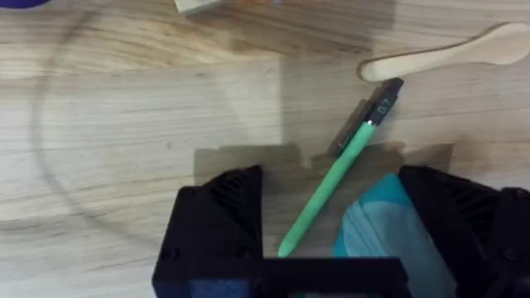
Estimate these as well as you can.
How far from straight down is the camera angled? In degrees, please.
15°
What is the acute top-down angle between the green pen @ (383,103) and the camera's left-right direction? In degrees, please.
59°
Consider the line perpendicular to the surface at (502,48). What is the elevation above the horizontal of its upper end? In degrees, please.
88°
